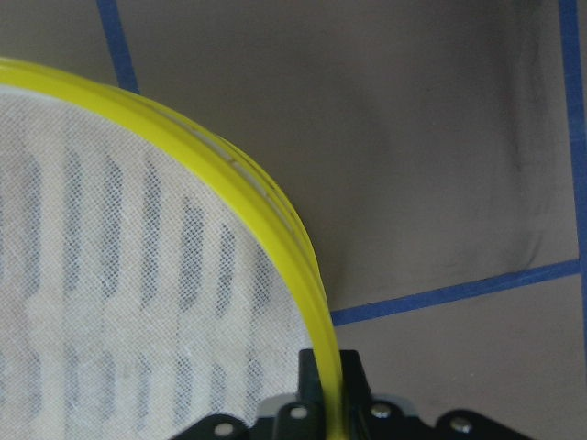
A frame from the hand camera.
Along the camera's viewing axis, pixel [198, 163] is 113 mm out.
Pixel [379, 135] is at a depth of 237 mm.
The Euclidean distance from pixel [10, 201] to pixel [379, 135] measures 176 mm.
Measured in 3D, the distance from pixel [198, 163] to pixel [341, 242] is 148 mm.
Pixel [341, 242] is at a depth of 249 mm.
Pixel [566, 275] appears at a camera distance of 259 mm.
